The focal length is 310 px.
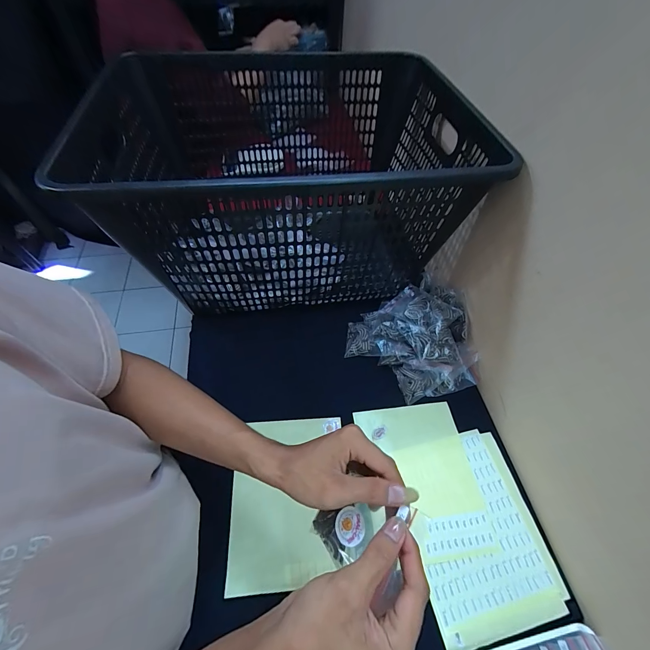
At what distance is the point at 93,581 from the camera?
19.9cm

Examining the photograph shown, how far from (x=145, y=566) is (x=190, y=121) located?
729mm

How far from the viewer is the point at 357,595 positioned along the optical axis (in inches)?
8.04

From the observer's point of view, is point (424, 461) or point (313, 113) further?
point (313, 113)

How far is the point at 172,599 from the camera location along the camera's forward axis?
0.287 m

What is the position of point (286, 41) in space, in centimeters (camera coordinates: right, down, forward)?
(-11.9, -88.1, 94.9)

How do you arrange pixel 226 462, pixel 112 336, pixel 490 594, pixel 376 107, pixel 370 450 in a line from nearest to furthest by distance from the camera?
1. pixel 370 450
2. pixel 226 462
3. pixel 112 336
4. pixel 490 594
5. pixel 376 107

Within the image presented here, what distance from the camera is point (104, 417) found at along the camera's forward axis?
26.5 centimetres

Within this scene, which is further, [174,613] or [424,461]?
[424,461]

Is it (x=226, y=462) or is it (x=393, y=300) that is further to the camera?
(x=393, y=300)

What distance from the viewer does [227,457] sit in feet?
1.003

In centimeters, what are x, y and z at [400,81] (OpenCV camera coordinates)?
(15.0, -48.7, 61.2)

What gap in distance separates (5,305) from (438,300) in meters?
0.556

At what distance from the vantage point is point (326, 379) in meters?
0.659

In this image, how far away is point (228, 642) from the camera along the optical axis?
9.20 inches

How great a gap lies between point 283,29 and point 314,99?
472 millimetres

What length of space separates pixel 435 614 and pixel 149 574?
0.338 m

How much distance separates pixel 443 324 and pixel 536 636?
40.7 cm

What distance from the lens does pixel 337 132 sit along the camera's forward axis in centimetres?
71.7

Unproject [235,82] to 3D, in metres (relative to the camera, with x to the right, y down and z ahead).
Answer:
(-0.184, -0.500, 0.629)

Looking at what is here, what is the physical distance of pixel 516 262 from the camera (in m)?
0.447

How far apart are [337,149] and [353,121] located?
0.079 m

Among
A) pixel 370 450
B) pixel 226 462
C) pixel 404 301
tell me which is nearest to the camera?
pixel 370 450
